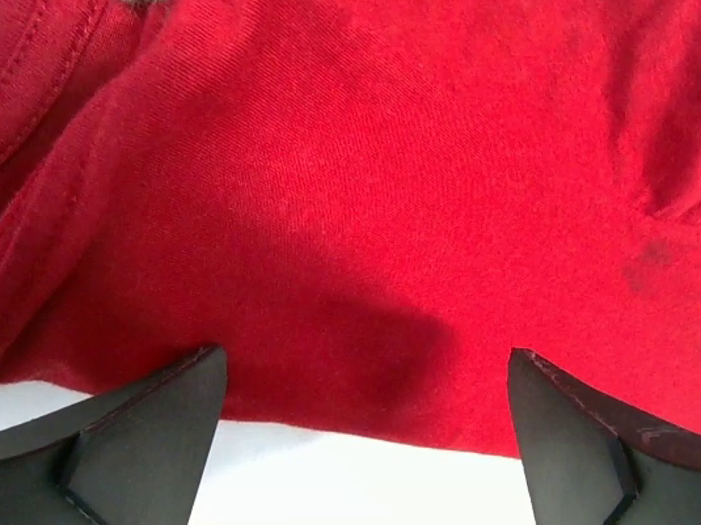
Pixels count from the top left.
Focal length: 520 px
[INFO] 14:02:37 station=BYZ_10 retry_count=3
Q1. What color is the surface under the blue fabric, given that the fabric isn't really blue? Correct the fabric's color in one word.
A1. Red

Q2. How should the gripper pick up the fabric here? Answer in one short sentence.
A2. Pinch a fold or the loose edge of the fabric gently and lift it slowly so that it doesn't slip.

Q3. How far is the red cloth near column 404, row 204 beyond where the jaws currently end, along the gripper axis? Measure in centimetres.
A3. Approximately 2.9 centimetres.

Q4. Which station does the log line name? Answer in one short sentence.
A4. The log line names station BYZ_10.

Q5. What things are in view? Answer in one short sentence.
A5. A red piece of fabric on a white surface, with two dark gripper fingers at the bottom corners.

